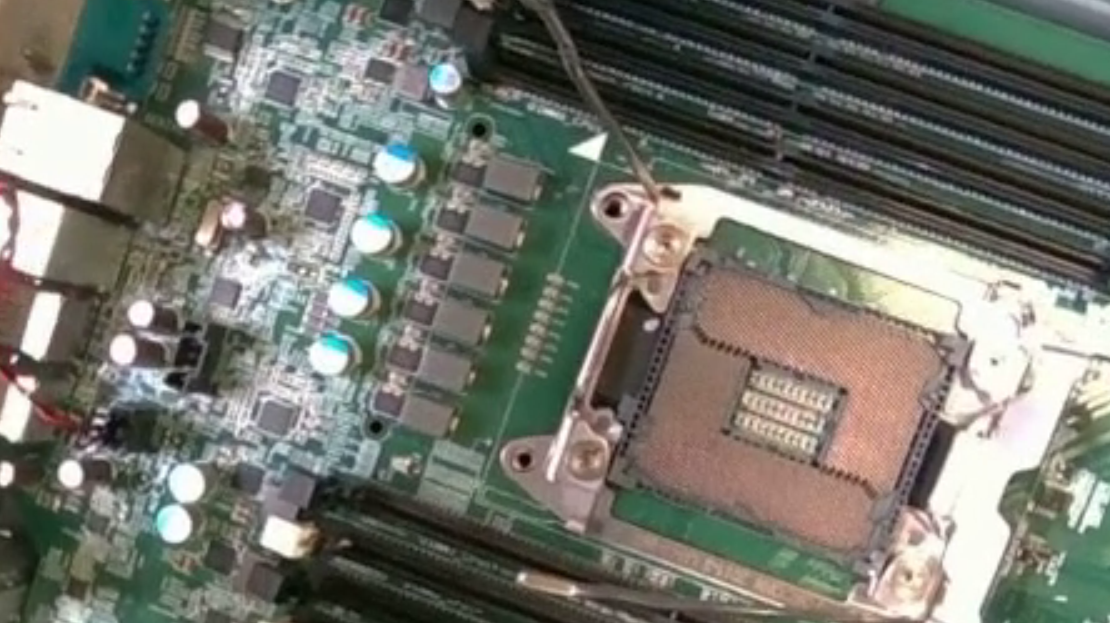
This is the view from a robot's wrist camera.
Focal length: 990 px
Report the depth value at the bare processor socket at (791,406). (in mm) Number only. 205
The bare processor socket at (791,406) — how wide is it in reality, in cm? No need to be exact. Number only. 9
